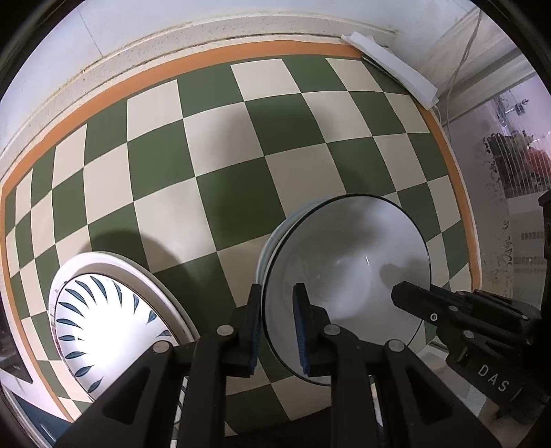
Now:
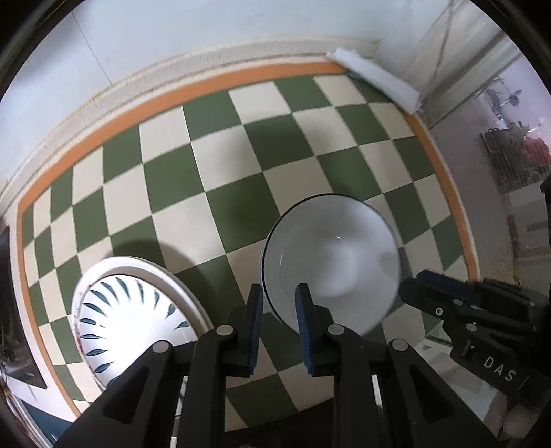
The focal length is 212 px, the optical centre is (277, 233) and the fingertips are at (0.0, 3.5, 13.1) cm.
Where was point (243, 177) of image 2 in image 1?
[241, 161]
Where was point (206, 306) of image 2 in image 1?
[190, 313]
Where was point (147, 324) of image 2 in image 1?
[127, 328]
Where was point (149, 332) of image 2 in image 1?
[130, 337]
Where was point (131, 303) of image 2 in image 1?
[109, 304]
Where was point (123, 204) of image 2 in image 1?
[104, 188]
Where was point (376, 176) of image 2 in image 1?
[390, 171]
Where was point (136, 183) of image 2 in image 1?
[118, 164]
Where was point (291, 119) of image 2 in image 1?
[301, 100]
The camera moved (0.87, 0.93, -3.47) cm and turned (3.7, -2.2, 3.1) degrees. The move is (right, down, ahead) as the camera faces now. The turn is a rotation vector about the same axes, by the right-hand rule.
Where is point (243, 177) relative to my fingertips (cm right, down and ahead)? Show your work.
In image 1: (241, 161)
Lens distortion: small
Corrected for the turn = (241, 161) rotated by (-3.7, 2.2, -3.1) degrees = (247, 178)
Shift in x = 247 - 243 = 4 px, too small to triangulate
Estimated depth ~ 24.0 cm
Right of the camera ~ -4.1 cm
Down from the camera ~ -6.6 cm
From the fingertips = (right, down, depth) - fingertips = (-4.1, -6.6, 24.0) - (0.0, 3.5, 13.1) = (-4.1, -10.1, 10.9) cm
Would the fingertips close on that exact spot? no
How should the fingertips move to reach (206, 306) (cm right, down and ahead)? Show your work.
In image 1: (190, 313)
Lens distortion: noticeable, but triangulation still works here
Corrected for the turn = (190, 313) rotated by (-3.7, 2.2, -3.1) degrees = (202, 332)
Shift in y = 332 - 306 = 26 px
Pixels from centre = 332 - 233 = 99 px
Depth = (focal length * move down - pixels from centre * move ahead) / shift = (212 * 0.93 - 99 * (-3.47)) / 26 = (197.16 - (-343.53)) / 26 = 540.69 / 26 = 20.8 cm
Right of the camera ~ -7.7 cm
Down from the camera ~ 7.8 cm
From the fingertips = (right, down, depth) - fingertips = (-7.7, 7.8, 20.8) - (0.0, 3.5, 13.1) = (-7.7, 4.3, 7.7) cm
Would the fingertips close on that exact spot? no
